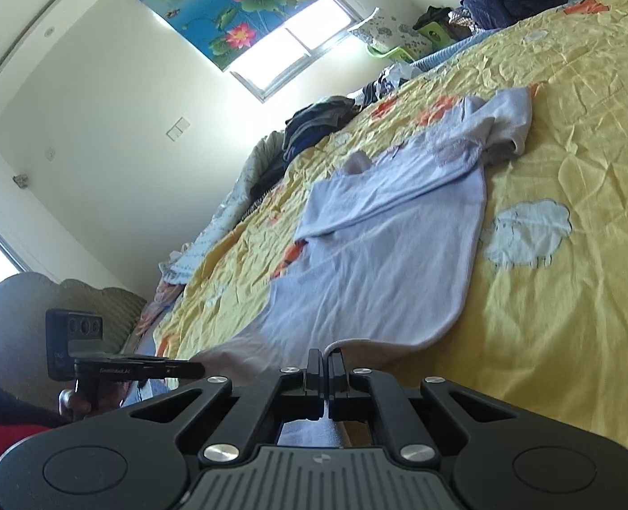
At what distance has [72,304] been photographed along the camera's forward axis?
1.58 m

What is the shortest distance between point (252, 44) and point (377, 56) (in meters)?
0.95

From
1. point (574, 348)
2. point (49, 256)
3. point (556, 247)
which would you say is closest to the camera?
point (574, 348)

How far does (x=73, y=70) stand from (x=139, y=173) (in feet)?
3.73

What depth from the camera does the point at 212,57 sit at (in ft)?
7.02

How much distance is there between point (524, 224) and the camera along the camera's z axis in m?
0.20

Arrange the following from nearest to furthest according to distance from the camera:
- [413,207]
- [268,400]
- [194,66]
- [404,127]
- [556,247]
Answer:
1. [268,400]
2. [556,247]
3. [413,207]
4. [404,127]
5. [194,66]

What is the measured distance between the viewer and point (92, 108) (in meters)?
1.99

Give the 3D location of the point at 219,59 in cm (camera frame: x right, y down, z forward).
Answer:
(-71.6, -149.9, 215.8)

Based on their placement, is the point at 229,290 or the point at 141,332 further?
the point at 141,332

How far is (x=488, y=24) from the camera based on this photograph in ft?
3.73

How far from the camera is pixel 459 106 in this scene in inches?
16.41

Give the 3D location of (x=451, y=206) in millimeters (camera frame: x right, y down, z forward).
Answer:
(123, -45, 280)

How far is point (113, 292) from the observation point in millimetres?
2074

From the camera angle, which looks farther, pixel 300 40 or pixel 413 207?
pixel 300 40

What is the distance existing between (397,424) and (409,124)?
1.962 feet

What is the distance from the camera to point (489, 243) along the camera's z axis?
220 mm

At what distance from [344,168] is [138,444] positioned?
0.54 meters

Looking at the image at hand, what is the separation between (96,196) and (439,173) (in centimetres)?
262.3

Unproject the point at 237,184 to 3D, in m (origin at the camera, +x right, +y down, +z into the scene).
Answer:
(-0.382, -0.353, 1.614)

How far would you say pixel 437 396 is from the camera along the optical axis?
0.252 ft

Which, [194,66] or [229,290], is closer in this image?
[229,290]

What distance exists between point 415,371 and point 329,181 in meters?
0.40
